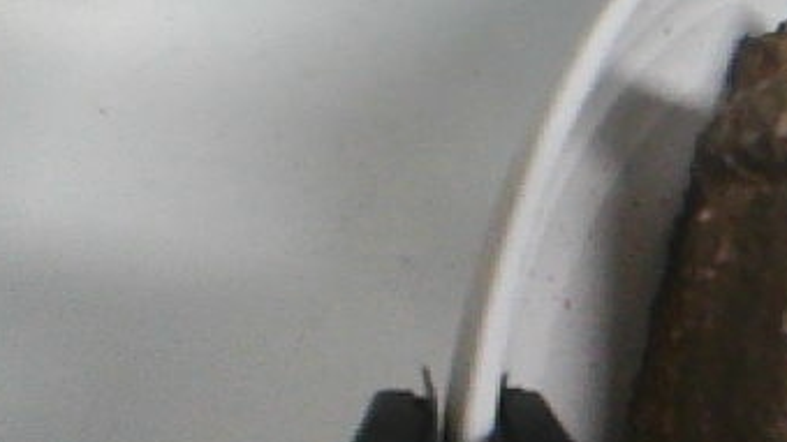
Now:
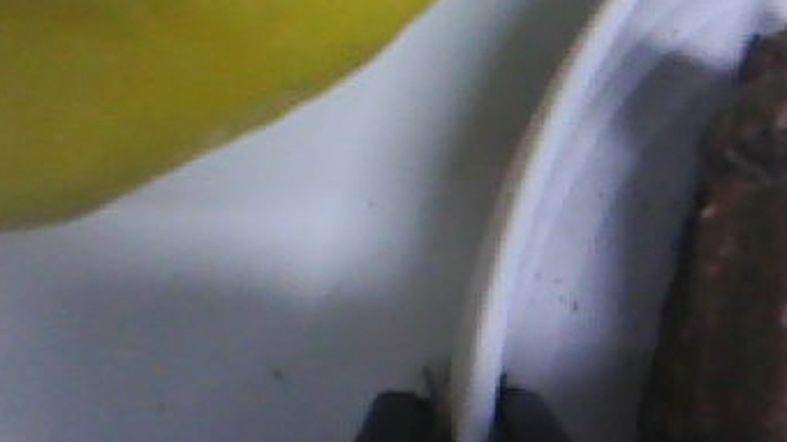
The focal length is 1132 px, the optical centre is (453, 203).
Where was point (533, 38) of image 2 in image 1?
out of view
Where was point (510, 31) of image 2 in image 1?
out of view
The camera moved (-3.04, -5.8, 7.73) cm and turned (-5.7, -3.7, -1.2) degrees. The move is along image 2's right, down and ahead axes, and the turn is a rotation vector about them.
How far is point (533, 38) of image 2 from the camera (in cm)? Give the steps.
Match in image 1: out of view, so can't triangulate
Depth by eye ~ 16.1 cm
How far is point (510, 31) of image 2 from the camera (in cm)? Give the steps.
Match in image 1: out of view, so can't triangulate
Depth by eye ~ 15.9 cm
